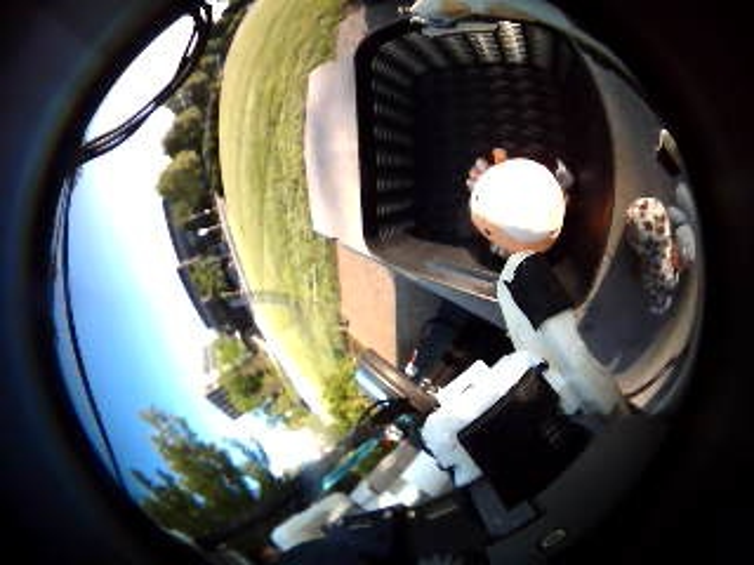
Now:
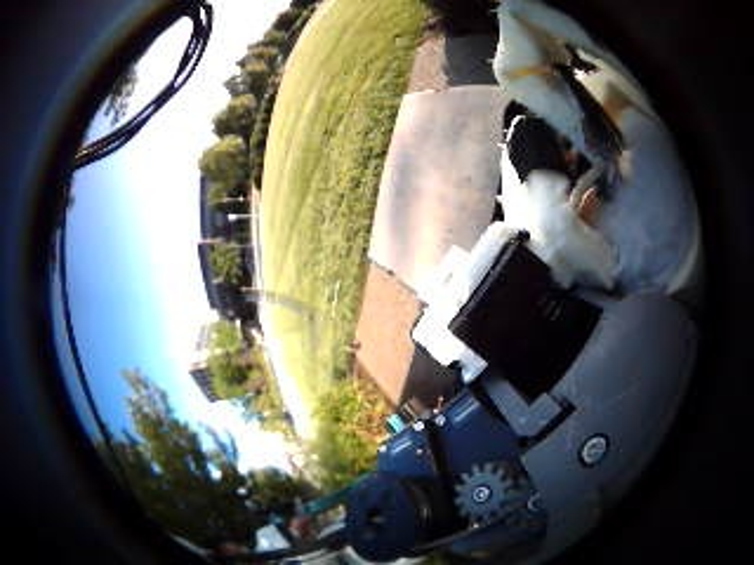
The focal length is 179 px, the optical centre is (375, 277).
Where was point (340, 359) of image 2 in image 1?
[335, 339]
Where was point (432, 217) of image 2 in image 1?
[347, 175]
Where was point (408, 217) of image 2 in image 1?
[331, 182]
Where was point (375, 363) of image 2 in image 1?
[365, 334]
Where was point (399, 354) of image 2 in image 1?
[383, 319]
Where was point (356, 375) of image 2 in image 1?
[353, 351]
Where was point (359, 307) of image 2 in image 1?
[337, 285]
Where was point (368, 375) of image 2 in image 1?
[363, 347]
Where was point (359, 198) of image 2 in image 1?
hidden
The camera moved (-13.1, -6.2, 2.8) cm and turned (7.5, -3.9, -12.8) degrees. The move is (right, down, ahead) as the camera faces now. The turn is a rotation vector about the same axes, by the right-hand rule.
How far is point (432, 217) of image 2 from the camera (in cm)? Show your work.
In image 1: (347, 175)
Lens distortion: too large to triangulate
Depth ≈ 42.7 cm
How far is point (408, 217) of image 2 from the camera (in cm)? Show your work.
In image 1: (331, 182)
Lens distortion: too large to triangulate
Depth ≈ 48.5 cm
